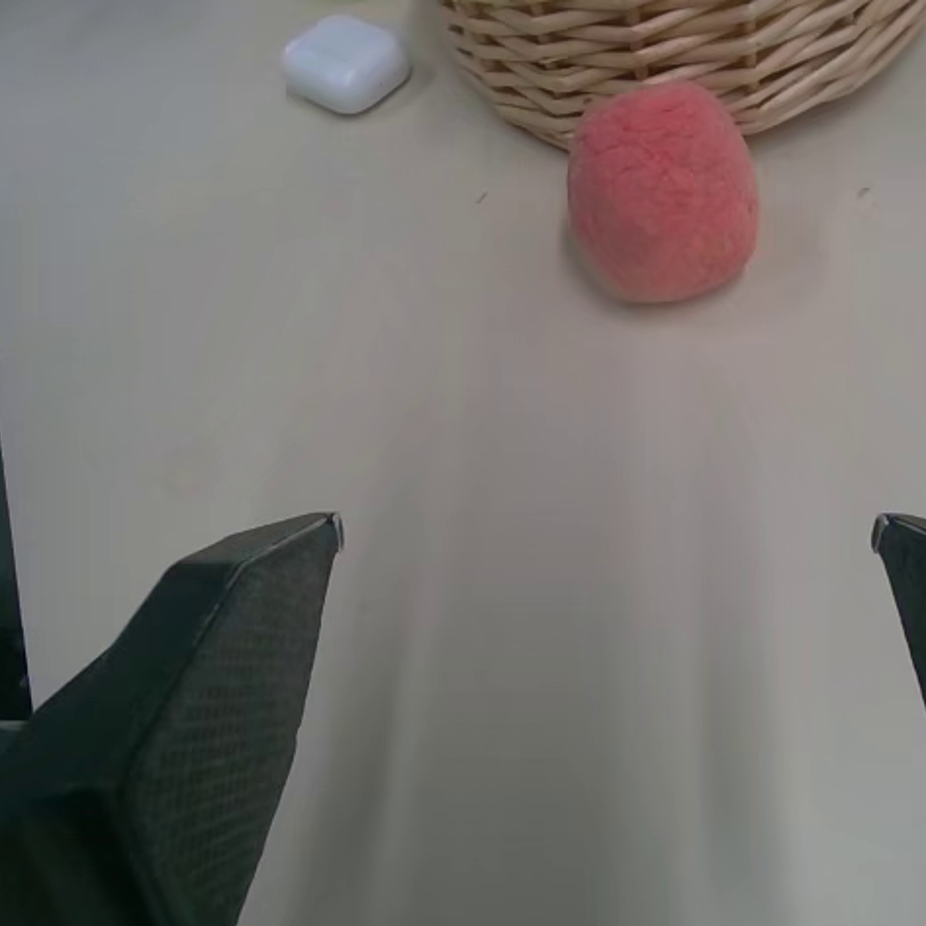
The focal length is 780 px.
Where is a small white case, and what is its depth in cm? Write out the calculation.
Position in the image: (343, 63)
Edge pixels: (301, 95), (389, 33)
Size in the image = sqrt((389 - 301)^2 + (95 - 33)^2) = 108 px
True size: about 4.7 cm
Distance = focal length * true size / size in the image = 780 * 4.7 / 108 = 33.9 cm
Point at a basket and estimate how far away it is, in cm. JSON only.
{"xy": [774, 59], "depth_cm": 24.8}
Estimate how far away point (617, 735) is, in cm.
18.3
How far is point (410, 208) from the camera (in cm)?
29.4
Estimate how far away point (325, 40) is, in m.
0.334
